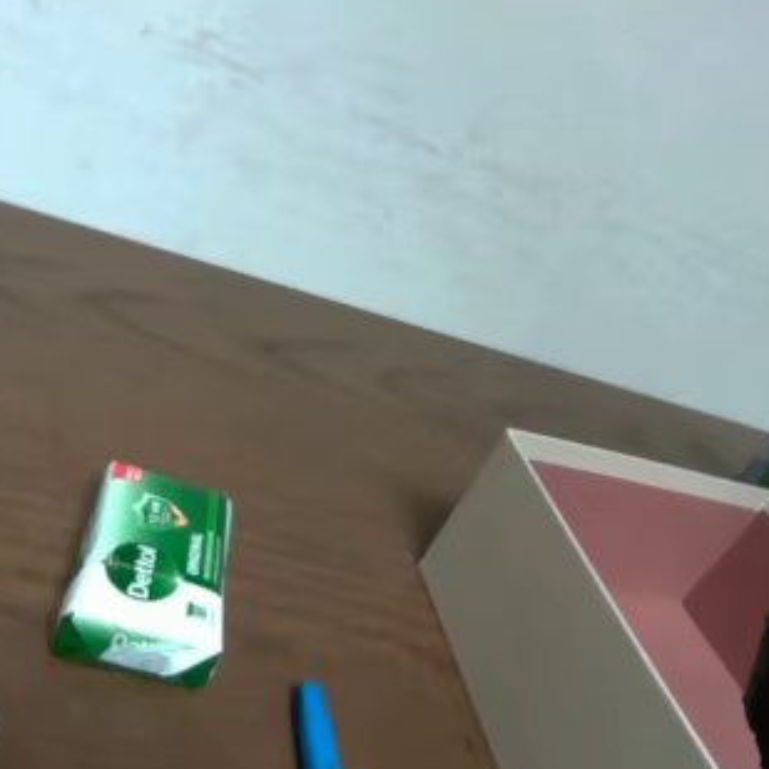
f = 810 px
Operator: Where in 3D space is the green soap packet, relative to the camera? Use the camera axes x forward, y left, z up and give the answer in m.
Robot: [0.284, 0.074, -0.080]
